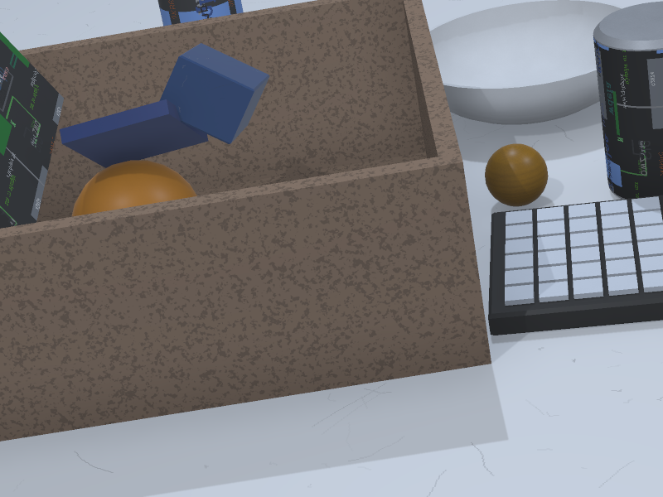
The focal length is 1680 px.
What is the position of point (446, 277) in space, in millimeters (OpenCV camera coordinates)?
(60, 15, 878)

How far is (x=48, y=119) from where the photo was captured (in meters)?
1.05

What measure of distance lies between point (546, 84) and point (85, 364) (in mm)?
393

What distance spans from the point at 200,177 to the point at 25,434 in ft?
0.99

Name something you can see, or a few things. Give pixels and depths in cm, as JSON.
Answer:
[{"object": "ball", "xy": [516, 175], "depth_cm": 104.2}, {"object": "bowl", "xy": [520, 59], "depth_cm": 126.3}]

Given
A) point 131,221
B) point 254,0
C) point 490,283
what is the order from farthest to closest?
point 254,0 > point 490,283 > point 131,221

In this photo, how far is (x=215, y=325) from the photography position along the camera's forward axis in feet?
2.91

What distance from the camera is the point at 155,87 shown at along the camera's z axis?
1132 millimetres

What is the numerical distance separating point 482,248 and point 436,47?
270 millimetres

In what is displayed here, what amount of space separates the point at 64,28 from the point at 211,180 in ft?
1.49

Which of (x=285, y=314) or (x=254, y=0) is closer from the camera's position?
(x=285, y=314)

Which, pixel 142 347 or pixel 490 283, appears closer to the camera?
pixel 142 347

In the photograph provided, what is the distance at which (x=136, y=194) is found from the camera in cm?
99.3

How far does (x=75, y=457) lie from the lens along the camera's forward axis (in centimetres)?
88.7

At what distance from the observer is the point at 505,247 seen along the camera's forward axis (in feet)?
3.22

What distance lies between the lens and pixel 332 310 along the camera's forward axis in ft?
2.90

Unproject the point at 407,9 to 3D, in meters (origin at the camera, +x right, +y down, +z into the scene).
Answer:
(0.049, -0.153, 1.073)

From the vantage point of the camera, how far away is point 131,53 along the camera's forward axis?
3.678ft
